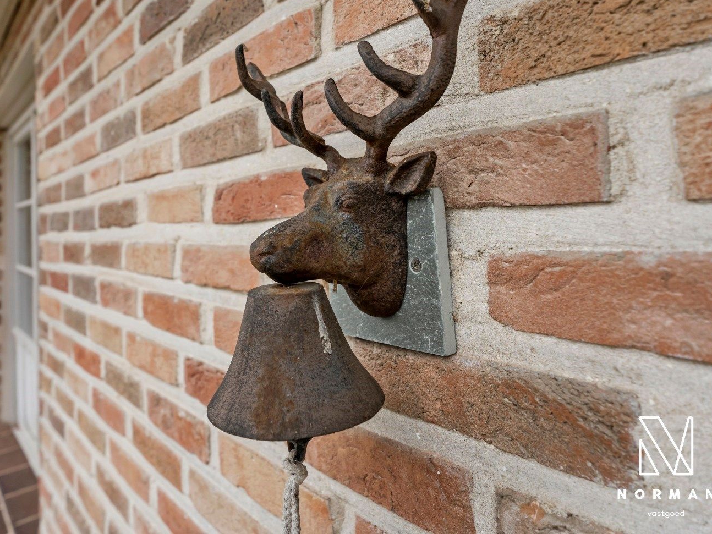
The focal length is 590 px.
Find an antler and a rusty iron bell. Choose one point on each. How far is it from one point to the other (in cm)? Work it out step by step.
Antler: pixel (282, 115), depth ≈ 41.6 cm
Rusty iron bell: pixel (292, 371), depth ≈ 33.2 cm
Gap in the image plane ≈ 16.3 cm
Depth gap = 41.6 - 33.2 = 8.4 cm
Distance = sqrt(gap in the image plane^2 + depth gap^2) = sqrt(16.3^2 + 8.4^2) = 18.3 cm
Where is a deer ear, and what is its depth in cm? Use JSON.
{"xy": [411, 174], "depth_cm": 35.7}
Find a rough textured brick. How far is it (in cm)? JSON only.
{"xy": [515, 410], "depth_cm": 33.4}
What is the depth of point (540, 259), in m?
0.324
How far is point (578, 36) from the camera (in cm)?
30.8
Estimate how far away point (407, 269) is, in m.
0.379
